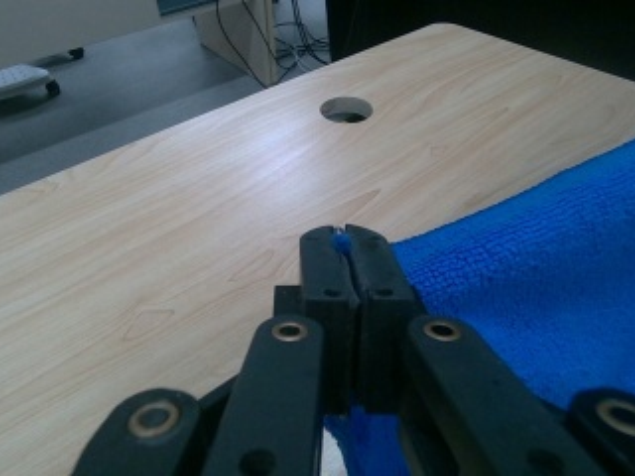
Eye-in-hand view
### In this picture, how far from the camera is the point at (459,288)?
11.4 cm

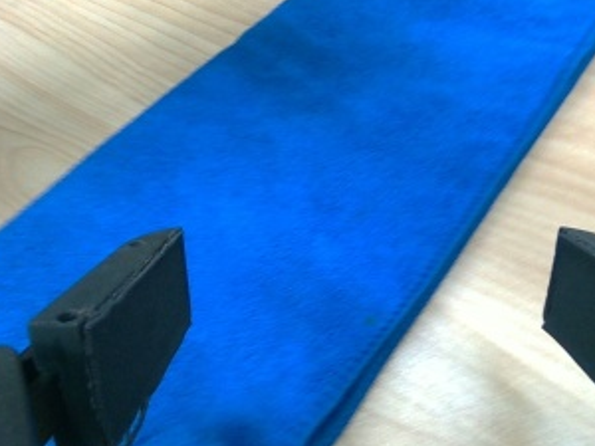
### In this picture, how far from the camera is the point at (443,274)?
14.0 cm

